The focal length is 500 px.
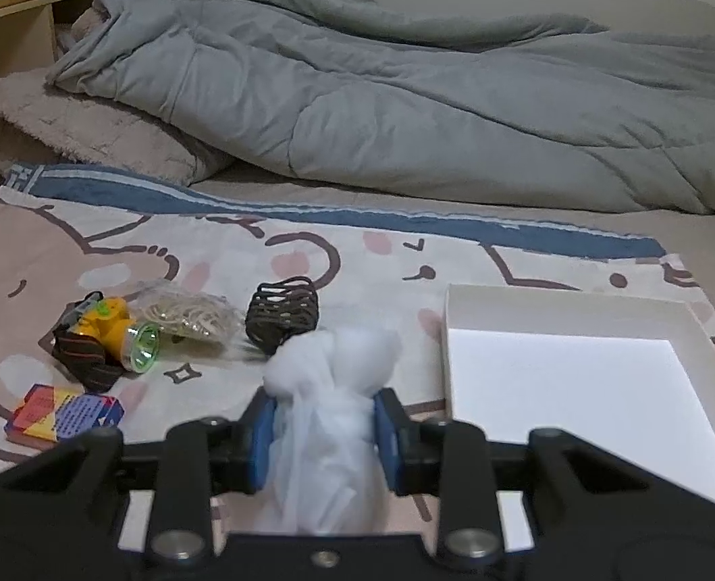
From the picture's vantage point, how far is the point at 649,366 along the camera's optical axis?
1.449ft

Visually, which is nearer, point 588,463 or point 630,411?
point 588,463

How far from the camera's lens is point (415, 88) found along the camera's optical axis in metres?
0.758

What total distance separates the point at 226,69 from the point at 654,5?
1.078 m

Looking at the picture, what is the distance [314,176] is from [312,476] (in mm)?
671

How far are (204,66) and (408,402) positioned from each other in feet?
1.908

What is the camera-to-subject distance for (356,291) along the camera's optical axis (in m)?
0.513

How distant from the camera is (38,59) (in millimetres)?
856

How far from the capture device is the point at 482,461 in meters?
0.080

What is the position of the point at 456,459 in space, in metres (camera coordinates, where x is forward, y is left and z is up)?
(0.082, -0.017, -0.029)

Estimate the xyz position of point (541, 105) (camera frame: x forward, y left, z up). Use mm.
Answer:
(730, -298, 292)

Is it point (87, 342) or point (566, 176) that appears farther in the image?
point (566, 176)

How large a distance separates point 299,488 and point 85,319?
37.2 cm

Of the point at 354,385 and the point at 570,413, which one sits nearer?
the point at 354,385

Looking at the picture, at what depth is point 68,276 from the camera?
1.695 feet

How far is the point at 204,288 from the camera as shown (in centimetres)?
51.5

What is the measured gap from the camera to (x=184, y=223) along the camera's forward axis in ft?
1.962

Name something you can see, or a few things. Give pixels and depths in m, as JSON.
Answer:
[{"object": "white cardboard box", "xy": [600, 415], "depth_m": 0.394}]
